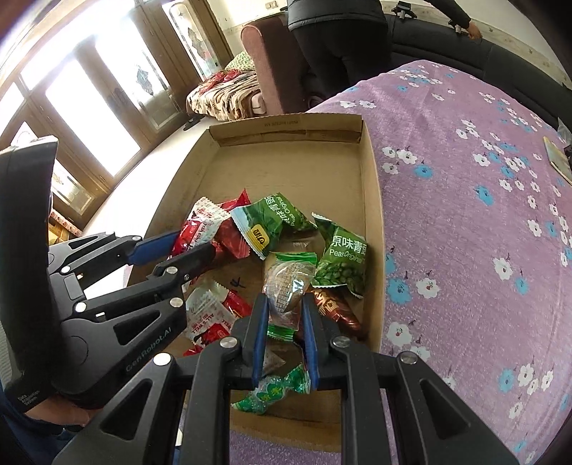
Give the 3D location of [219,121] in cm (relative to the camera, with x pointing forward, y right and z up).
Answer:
(204.9, -70.9, 129.8)

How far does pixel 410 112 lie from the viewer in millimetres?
248

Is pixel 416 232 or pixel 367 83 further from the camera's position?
pixel 367 83

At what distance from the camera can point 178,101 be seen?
2.22 m

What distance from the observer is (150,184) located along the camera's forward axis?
1.84 metres

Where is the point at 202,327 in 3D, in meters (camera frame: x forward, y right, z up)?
(0.140, -0.059, -0.060)

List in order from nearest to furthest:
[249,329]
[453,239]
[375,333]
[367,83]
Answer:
[249,329] → [375,333] → [453,239] → [367,83]

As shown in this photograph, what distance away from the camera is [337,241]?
0.14 m

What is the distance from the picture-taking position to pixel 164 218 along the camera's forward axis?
0.673 feet

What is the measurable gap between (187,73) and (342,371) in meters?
3.24

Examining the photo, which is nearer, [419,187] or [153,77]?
[419,187]

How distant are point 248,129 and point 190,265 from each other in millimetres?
198

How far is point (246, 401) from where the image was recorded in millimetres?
123

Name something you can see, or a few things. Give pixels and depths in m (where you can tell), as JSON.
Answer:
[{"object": "box", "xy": [372, 200], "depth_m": 0.174}, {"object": "cloth", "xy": [465, 215], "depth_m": 0.164}, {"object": "clear packet", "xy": [286, 290]}]

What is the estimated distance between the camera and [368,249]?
16.7cm

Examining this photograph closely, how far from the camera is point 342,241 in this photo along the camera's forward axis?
14.3 centimetres

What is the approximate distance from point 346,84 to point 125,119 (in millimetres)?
2608

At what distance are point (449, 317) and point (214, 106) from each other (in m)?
2.17
